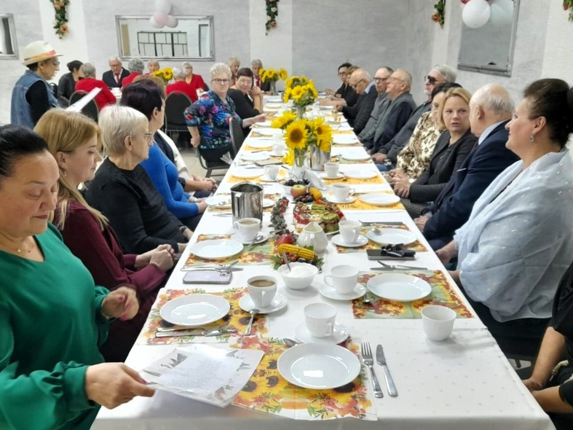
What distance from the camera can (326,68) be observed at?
1006cm

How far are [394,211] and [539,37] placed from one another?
3021 mm

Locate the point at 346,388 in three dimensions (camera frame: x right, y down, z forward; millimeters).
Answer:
(138, 400, 1146)

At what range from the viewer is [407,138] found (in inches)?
185

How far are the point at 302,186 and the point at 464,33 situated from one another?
5.08m

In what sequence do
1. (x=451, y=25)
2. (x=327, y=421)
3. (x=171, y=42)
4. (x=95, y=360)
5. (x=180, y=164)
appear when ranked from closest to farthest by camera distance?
(x=327, y=421) < (x=95, y=360) < (x=180, y=164) < (x=451, y=25) < (x=171, y=42)

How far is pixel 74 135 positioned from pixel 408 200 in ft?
7.84

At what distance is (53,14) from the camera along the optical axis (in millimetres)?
9971

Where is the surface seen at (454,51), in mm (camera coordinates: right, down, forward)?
(2381, -2312, 7037)

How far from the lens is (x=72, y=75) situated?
28.3ft

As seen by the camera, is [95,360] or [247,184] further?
[247,184]

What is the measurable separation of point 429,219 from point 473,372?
1695 mm

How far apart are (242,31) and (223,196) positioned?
7989 millimetres

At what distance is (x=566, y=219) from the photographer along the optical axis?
6.03 feet

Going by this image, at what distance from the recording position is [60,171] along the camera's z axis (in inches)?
68.9

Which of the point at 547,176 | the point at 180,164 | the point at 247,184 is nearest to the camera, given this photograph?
the point at 547,176

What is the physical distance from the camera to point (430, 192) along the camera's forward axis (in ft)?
10.7

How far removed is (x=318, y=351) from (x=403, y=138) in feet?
12.5

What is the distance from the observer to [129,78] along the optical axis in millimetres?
7747

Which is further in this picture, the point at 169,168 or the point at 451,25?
the point at 451,25

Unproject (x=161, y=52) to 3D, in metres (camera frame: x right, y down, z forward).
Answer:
(-2.49, -3.24, 10.06)

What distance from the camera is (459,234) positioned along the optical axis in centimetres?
232
